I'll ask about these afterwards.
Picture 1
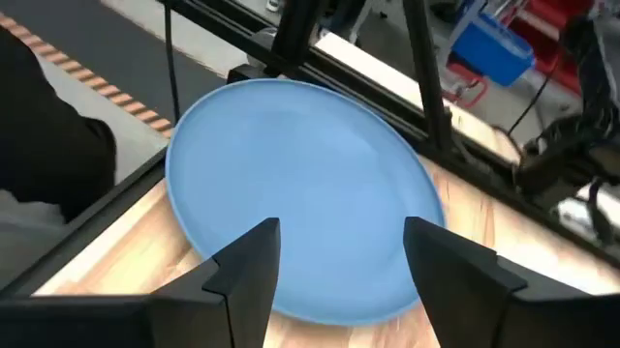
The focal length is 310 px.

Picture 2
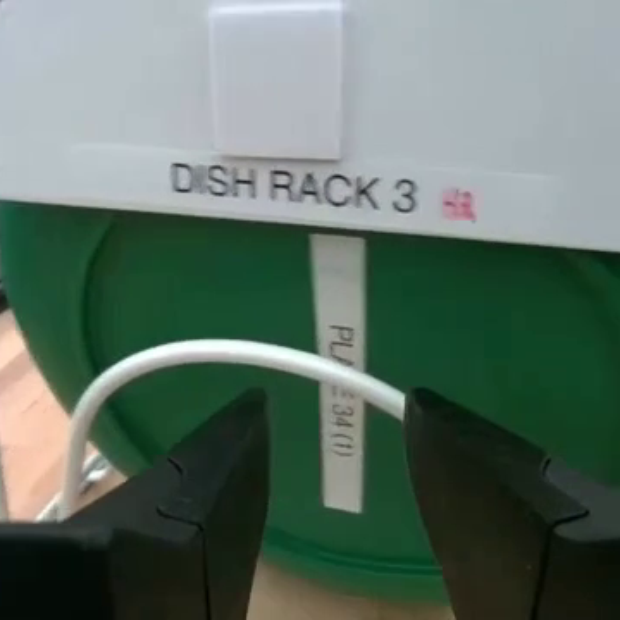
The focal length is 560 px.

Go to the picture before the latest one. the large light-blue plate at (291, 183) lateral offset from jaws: Left 2.8 centimetres.
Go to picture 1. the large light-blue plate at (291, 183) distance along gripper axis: 16.7 centimetres.
